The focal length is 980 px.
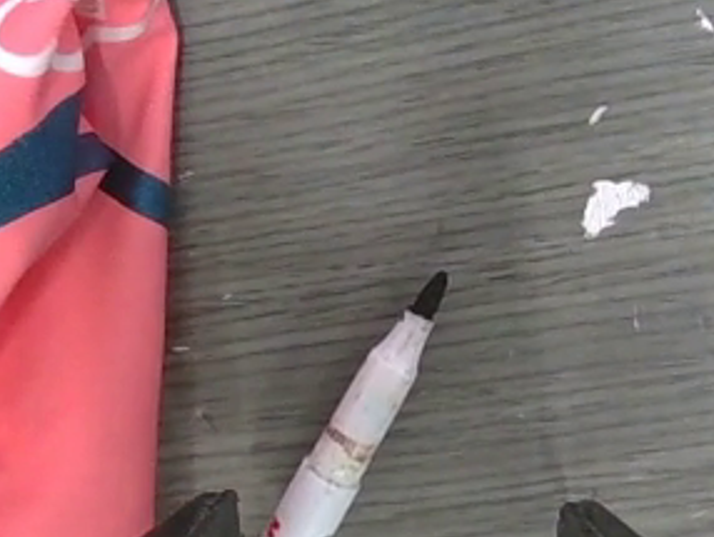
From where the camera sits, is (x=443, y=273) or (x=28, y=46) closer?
(x=28, y=46)

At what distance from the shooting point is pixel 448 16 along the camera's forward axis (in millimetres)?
142

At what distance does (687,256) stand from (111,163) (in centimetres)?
8.4

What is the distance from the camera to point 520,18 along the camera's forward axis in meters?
0.141

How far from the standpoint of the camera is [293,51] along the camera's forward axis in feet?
0.480

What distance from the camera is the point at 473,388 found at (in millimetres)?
152

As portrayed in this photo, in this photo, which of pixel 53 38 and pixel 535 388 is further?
pixel 535 388

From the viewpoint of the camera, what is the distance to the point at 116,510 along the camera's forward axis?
147 millimetres

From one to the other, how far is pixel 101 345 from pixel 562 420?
0.071 meters

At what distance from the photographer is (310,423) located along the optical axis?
15.7 cm

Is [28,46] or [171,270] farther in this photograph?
[171,270]

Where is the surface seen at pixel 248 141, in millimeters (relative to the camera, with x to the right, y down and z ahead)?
(-16, -18, 150)

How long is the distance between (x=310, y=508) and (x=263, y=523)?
0.047 ft

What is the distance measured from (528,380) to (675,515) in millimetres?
33

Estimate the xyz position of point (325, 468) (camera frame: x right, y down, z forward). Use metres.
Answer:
(-0.005, 0.031, 0.150)

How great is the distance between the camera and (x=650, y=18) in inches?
5.43

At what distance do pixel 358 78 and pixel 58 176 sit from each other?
0.044m

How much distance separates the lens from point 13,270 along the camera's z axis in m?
0.128

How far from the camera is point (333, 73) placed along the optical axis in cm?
14.6

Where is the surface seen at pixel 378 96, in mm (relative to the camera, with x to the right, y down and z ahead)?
(3, -24, 146)
